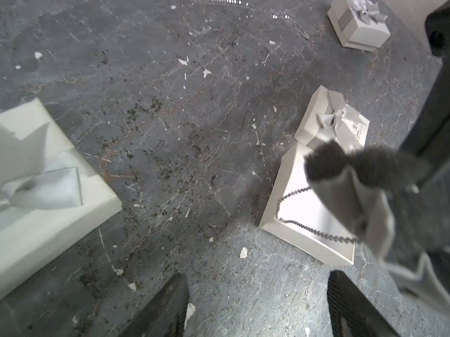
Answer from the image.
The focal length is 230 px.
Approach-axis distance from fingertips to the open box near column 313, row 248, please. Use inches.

2.8

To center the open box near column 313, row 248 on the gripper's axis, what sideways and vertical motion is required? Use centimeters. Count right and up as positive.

4.5, -5.6

